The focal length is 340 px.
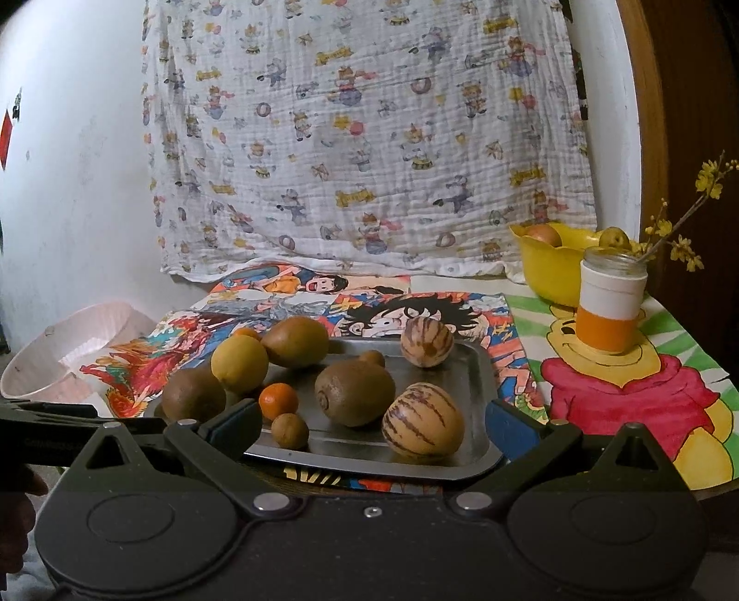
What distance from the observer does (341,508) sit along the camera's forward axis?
0.055 meters

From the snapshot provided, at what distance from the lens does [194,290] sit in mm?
834

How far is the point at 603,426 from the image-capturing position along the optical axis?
229 mm

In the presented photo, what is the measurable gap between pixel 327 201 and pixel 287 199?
8.8 centimetres

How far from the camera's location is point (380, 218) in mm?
610

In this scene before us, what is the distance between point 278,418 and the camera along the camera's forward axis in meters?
0.243

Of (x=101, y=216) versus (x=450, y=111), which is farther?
(x=101, y=216)

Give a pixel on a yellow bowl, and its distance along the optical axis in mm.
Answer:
(548,268), 429 mm

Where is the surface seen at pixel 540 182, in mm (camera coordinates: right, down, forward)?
(292, -239, 524)

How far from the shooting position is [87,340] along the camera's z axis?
0.949m

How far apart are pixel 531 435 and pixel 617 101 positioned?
0.678m

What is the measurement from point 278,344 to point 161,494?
29.8 cm

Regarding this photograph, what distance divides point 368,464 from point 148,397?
0.896 ft

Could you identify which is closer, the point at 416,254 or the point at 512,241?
the point at 512,241

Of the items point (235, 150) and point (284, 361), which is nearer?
point (284, 361)

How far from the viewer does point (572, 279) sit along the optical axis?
40.7 cm

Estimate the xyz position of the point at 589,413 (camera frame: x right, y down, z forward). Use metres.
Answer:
(0.184, 0.080, 0.245)

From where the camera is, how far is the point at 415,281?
0.609m
